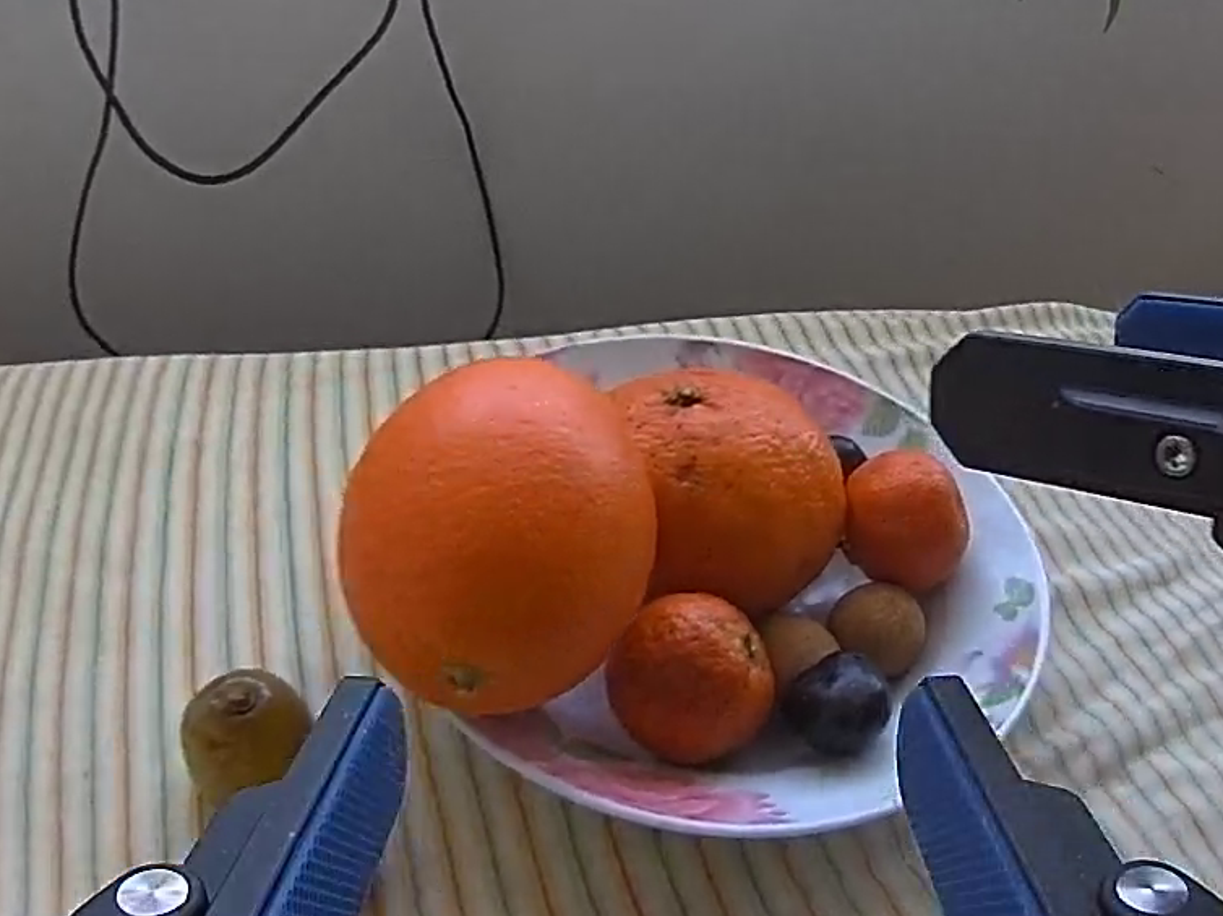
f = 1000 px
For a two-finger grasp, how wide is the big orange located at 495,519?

2.5 in

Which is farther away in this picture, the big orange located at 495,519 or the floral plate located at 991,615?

the floral plate

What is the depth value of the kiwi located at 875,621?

9.6 in

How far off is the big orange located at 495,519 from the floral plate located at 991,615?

5.7 in

